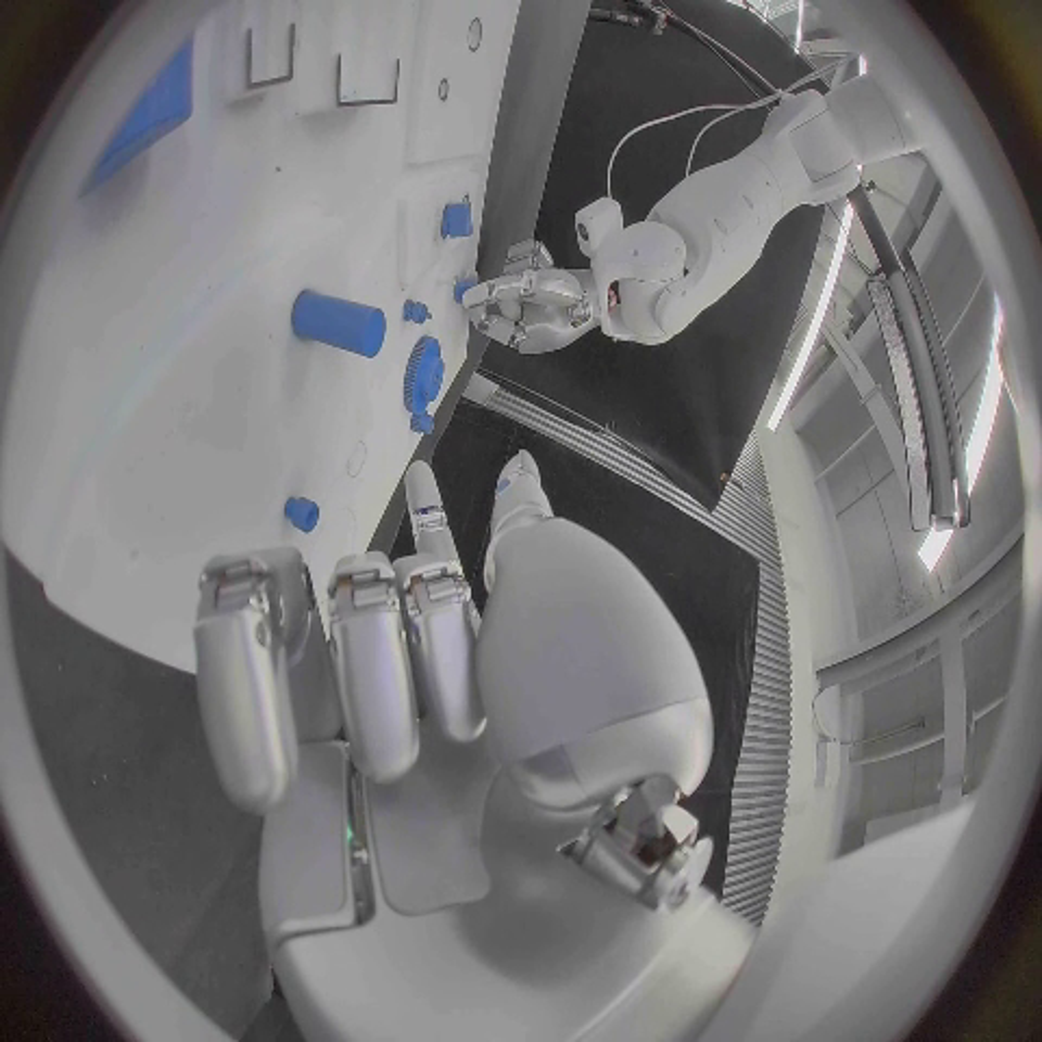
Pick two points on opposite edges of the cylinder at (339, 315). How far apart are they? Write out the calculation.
True size ≈ 1.5 cm
Opposite edges: (332, 343), (344, 301)
Apparent size = √((344 - 332)² + (343 - 301)²) = 44 px
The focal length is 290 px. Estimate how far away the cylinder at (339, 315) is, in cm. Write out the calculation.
Distance from the camera = focal length · true size / apparent size = 290 · 1.5 / 44 = 9.9 cm
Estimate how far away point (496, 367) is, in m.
1.108
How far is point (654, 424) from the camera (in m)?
1.147
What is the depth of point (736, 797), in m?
0.790
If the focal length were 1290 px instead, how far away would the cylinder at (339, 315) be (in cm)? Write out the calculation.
Distance from the camera = focal length · true size / apparent size = 1290 · 1.5 / 44 = 44.0 cm
